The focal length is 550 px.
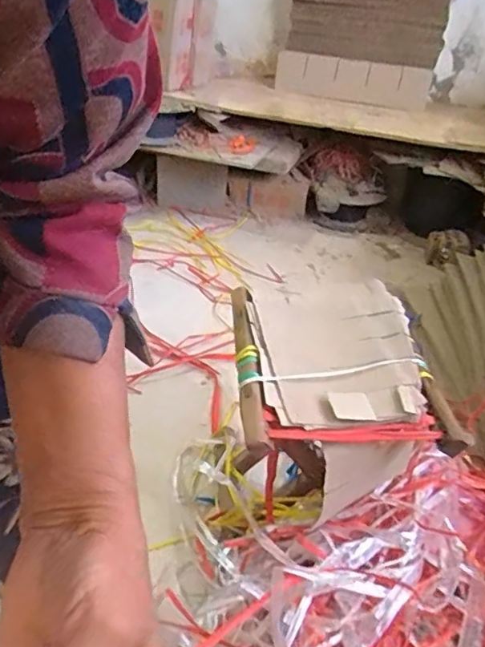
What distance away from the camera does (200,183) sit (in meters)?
1.69

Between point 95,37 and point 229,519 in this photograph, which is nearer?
point 95,37

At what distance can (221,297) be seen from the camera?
4.298 ft

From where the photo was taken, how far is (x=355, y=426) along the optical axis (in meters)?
0.59

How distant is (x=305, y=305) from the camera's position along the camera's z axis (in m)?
0.77

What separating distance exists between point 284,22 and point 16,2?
1.76m

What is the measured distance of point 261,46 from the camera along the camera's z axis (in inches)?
71.84

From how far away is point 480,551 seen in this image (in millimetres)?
699

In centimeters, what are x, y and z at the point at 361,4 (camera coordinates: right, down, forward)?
(35.3, -94.4, 160.9)

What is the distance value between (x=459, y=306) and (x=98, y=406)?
107.2 cm

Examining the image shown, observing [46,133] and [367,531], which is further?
[367,531]

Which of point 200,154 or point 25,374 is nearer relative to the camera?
point 25,374

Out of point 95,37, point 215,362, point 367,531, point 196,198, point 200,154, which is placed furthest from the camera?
point 196,198

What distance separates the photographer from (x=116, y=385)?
0.28m

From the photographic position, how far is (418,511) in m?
0.69

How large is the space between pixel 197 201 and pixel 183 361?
74.3cm

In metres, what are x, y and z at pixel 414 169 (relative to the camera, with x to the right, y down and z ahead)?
(0.452, -0.405, 1.440)

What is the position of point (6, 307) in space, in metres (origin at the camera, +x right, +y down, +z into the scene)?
(-0.126, -0.009, 0.290)

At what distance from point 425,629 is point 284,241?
1126 mm

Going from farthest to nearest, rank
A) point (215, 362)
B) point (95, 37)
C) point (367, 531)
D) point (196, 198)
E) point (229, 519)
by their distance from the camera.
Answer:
point (196, 198)
point (215, 362)
point (229, 519)
point (367, 531)
point (95, 37)

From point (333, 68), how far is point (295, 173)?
0.35 m

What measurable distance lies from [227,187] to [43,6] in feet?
4.95

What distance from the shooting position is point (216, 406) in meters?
1.06
